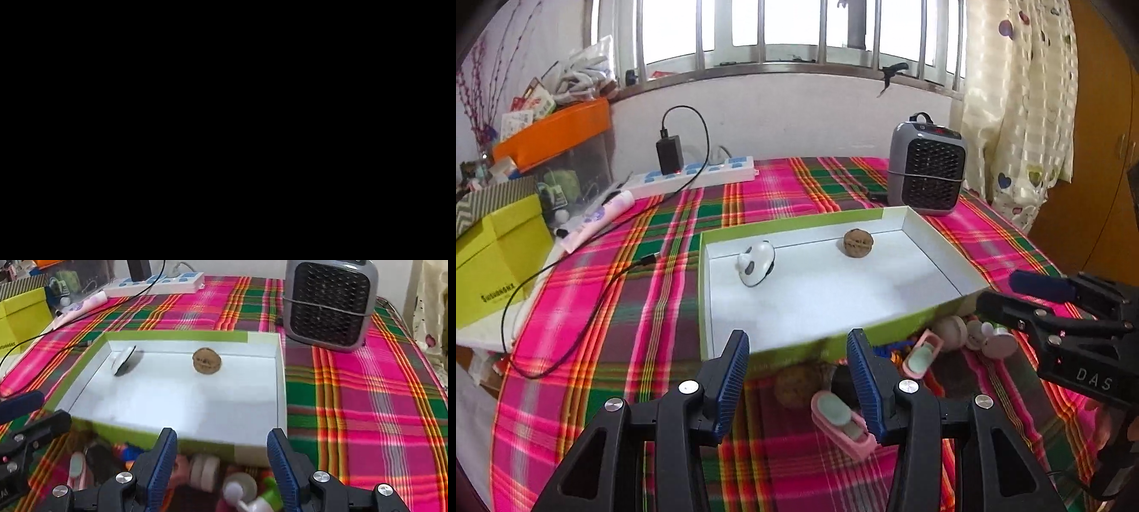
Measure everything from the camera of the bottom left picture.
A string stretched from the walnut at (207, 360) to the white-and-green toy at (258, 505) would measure 6 inches.
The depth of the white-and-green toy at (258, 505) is 5 inches.
